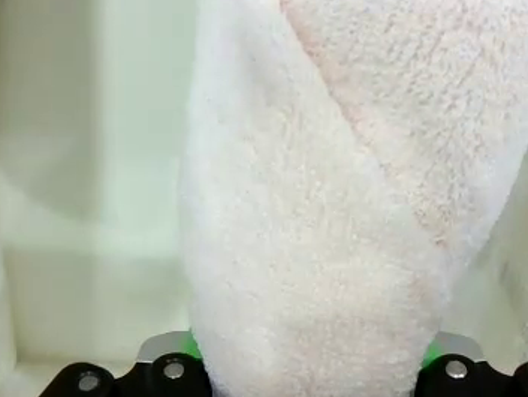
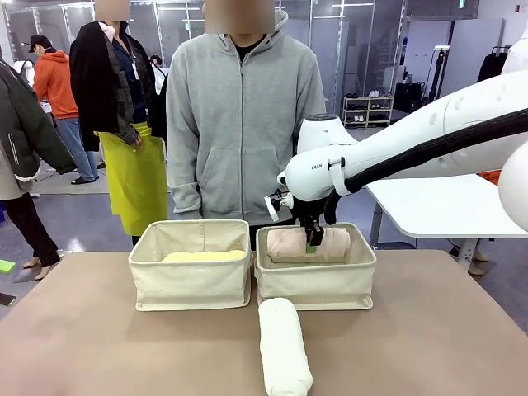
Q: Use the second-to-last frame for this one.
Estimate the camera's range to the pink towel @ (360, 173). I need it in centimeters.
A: 8.1 centimeters
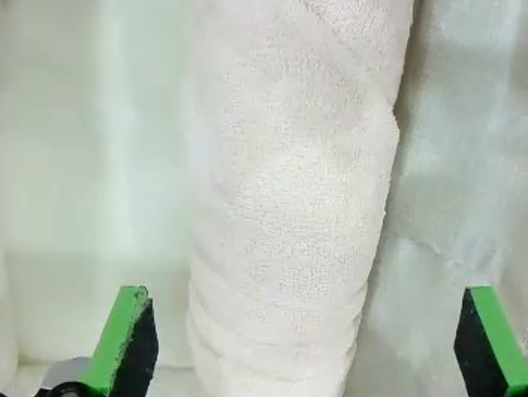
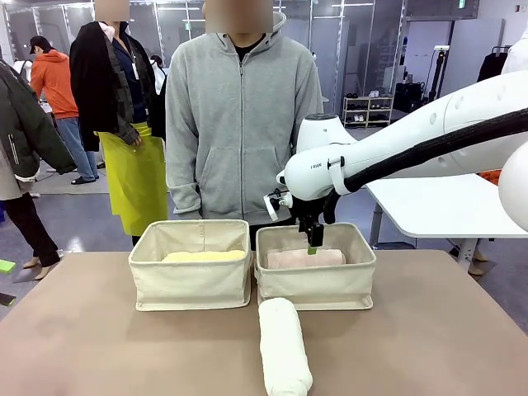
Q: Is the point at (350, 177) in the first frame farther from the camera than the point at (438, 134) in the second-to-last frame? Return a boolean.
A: False
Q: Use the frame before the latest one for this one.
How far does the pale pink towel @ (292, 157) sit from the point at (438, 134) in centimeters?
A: 8.1 centimeters
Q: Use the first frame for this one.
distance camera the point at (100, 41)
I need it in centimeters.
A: 20.8 centimeters
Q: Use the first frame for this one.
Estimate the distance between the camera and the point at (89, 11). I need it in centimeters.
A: 20.2 centimeters
